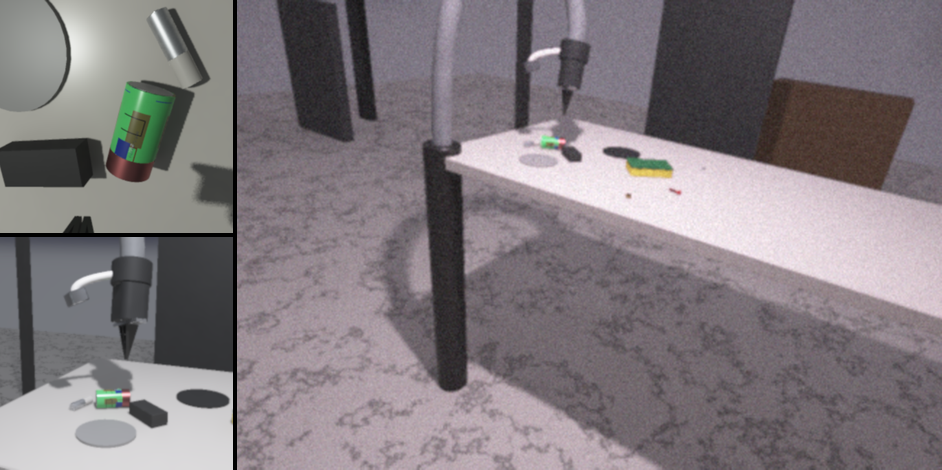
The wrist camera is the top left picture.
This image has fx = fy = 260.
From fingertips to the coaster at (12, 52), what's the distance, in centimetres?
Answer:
14.2
